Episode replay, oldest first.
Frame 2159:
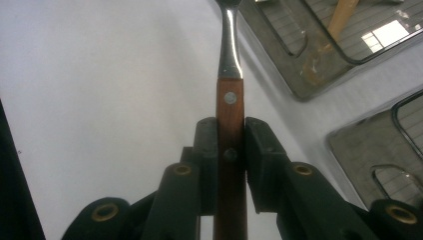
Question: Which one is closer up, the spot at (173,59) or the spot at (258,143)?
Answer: spot at (258,143)

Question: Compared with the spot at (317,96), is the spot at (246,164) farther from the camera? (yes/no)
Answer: no

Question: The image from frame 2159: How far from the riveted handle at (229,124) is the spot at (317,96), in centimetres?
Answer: 15.7

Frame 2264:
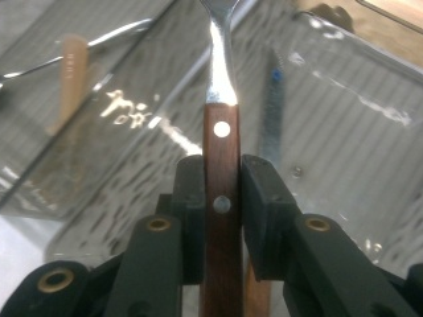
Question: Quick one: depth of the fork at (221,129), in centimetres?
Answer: 8.8

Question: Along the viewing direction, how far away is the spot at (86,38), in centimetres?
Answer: 24.8

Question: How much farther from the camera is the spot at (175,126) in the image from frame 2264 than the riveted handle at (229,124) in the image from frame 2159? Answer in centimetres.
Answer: 13.7

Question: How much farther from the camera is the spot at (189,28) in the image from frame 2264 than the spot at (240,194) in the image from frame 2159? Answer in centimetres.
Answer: 11.1

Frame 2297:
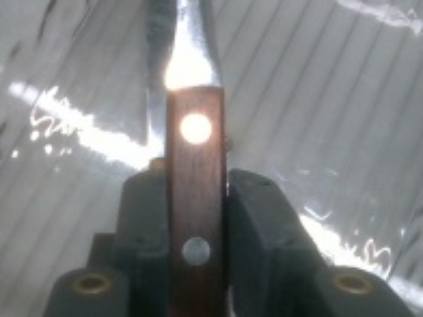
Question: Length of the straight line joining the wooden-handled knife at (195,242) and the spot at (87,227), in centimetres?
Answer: 10.0

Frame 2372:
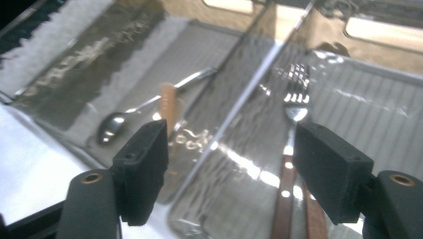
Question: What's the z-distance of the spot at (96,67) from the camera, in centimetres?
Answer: 31.5

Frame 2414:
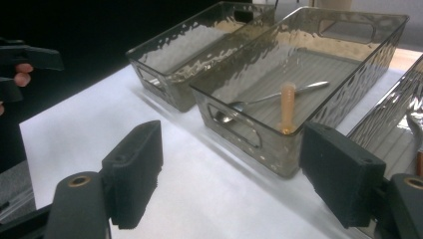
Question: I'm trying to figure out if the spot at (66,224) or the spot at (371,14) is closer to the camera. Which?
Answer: spot at (66,224)

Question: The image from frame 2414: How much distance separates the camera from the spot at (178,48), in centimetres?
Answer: 47.4

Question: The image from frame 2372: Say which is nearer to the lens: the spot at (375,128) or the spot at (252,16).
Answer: spot at (375,128)

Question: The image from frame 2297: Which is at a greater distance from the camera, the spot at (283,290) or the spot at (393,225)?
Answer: spot at (393,225)

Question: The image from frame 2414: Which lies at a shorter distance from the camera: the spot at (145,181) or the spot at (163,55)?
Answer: spot at (145,181)

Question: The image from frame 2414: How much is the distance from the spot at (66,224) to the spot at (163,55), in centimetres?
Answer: 44.1

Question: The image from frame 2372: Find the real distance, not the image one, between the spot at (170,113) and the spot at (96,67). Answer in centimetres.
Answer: 15.0

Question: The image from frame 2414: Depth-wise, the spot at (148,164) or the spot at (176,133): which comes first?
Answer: spot at (148,164)

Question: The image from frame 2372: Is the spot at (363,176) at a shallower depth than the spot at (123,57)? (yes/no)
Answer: yes

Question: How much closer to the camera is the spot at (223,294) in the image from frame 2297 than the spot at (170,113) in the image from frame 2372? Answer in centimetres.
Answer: 17.2

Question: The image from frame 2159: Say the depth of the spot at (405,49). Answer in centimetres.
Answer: 23.2

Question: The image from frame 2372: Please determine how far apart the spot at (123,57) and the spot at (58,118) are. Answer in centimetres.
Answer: 13.2

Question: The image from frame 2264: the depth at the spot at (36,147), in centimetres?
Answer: 21.8

